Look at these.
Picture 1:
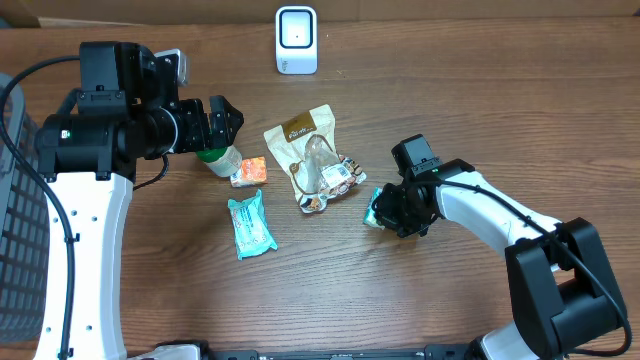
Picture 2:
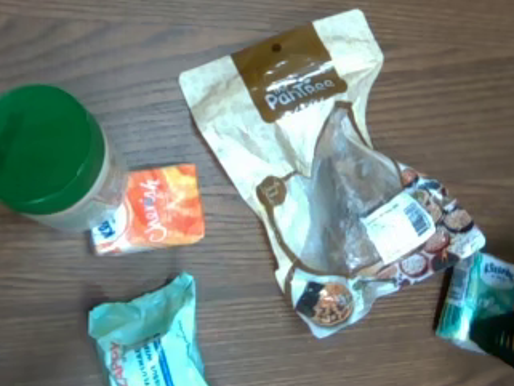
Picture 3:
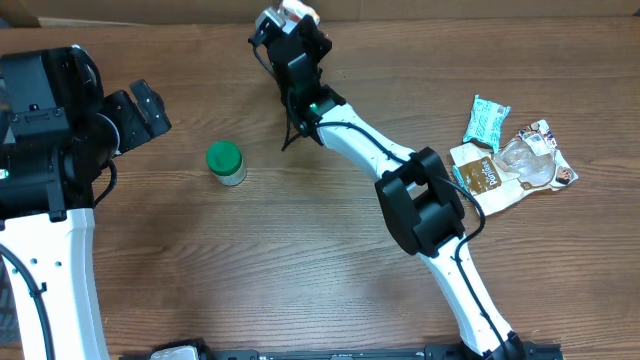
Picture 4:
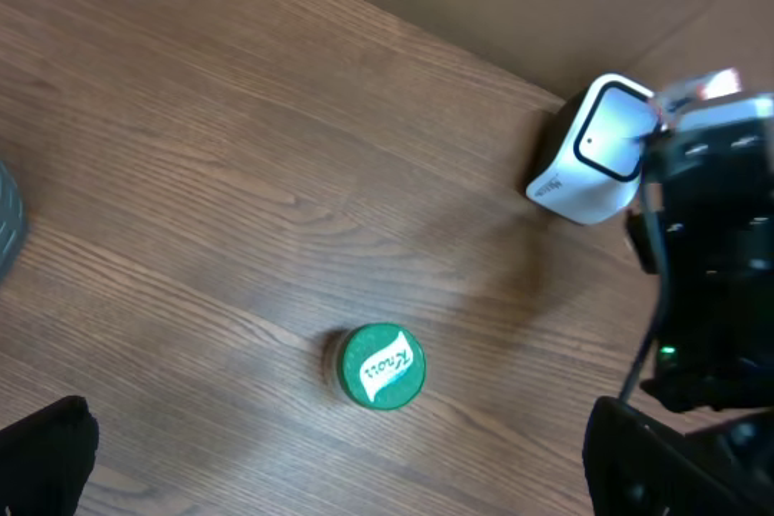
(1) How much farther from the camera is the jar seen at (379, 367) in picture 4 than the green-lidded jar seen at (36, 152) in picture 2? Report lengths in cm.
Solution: 8.1 cm
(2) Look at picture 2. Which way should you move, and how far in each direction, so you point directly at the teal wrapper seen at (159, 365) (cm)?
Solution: left by 5.4 cm, then down by 19.1 cm
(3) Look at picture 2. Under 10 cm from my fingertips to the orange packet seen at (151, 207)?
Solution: no
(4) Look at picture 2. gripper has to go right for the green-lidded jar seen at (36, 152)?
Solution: no
